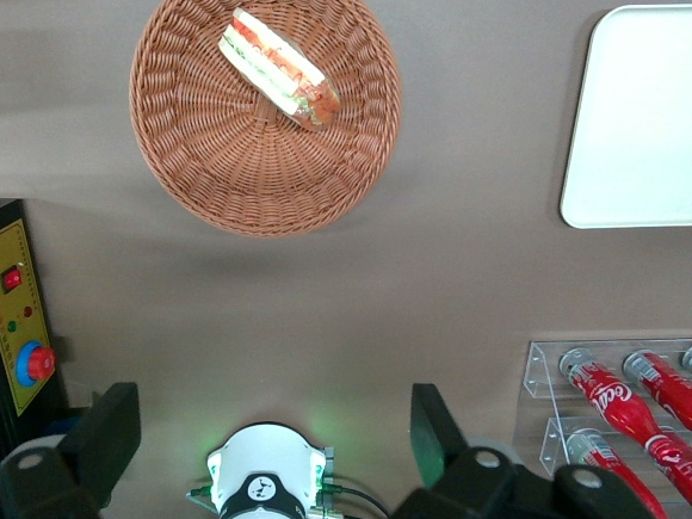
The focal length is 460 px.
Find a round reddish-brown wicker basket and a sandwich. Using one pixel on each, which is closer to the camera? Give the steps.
Round reddish-brown wicker basket: pixel (203, 153), depth ~ 55.6 cm
Sandwich: pixel (282, 70), depth ~ 43.3 cm
Depths: 43.3 < 55.6
Closer to the camera: sandwich
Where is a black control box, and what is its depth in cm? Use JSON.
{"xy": [13, 308], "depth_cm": 55.6}
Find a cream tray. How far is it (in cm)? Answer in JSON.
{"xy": [644, 117], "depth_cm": 56.7}
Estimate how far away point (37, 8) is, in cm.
50.8
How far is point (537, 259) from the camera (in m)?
0.633
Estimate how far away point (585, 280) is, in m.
0.647
